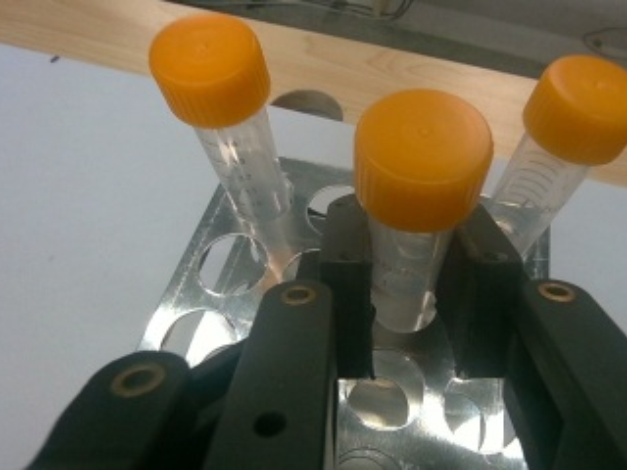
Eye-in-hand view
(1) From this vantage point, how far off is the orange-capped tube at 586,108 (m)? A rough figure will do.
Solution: Its depth is about 0.08 meters.
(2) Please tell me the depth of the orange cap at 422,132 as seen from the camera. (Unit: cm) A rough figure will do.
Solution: Roughly 6 centimeters from the viewpoint.
